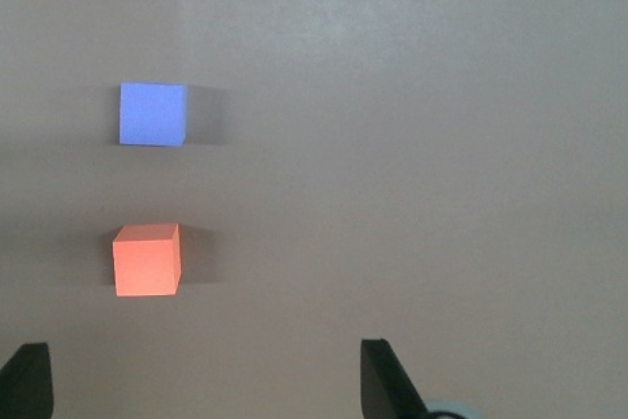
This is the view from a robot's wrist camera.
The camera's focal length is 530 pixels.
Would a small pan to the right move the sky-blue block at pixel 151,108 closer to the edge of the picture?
Yes.
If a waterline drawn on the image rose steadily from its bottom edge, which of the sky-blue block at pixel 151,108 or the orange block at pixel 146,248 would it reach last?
The sky-blue block.
